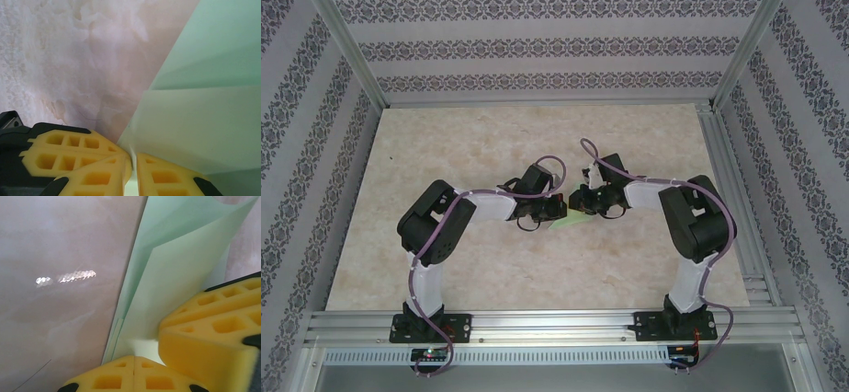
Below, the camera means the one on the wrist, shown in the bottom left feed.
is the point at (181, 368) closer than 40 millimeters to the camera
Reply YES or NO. NO
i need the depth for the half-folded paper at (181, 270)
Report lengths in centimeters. Approximately 10.5 centimeters.
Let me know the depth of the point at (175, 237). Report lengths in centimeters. Somewhere near 10.6 centimeters.
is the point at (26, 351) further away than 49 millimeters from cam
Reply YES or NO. YES
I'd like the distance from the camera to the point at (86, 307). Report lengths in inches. It's roughly 3.0 inches from the lens.
